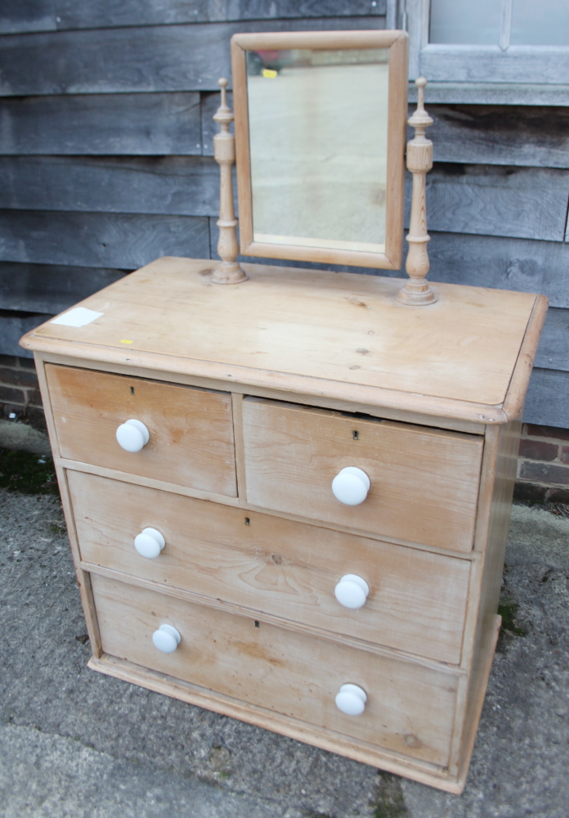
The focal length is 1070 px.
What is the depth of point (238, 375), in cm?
188.0
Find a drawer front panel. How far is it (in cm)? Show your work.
Pixel: (276, 565)
Endpoints: (73, 510), (463, 617)
Apparent size = √((463 - 73)² + (617 - 510)²) = 404 px
Real size ≈ 77.2 cm
Distance = focal length · real size / apparent size = 1070 · 77.2 / 404 = 204.5 cm
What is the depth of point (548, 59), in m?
2.186
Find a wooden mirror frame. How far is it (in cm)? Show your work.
Pixel: (393, 141)
Endpoints: (316, 32), (338, 262)
Apparent size = √((338 - 316)² + (262 - 32)²) = 231 px
Real size ≈ 45.4 cm
Distance = focal length · real size / apparent size = 1070 · 45.4 / 231 = 210.3 cm
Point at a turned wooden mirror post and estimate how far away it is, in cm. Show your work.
Pixel: (418, 208)
Endpoints: (415, 306), (422, 77)
Apparent size = √((422 - 415)² + (306 - 77)²) = 229 px
Real size ≈ 45.2 cm
Distance = focal length · real size / apparent size = 1070 · 45.2 / 229 = 211.2 cm
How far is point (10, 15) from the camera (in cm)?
257.5
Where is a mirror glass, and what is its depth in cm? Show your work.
Pixel: (319, 146)
Endpoints: (314, 50), (325, 248)
Apparent size = √((325 - 314)² + (248 - 50)²) = 198 px
Real size ≈ 39.5 cm
Distance = focal length · real size / apparent size = 1070 · 39.5 / 198 = 213.5 cm
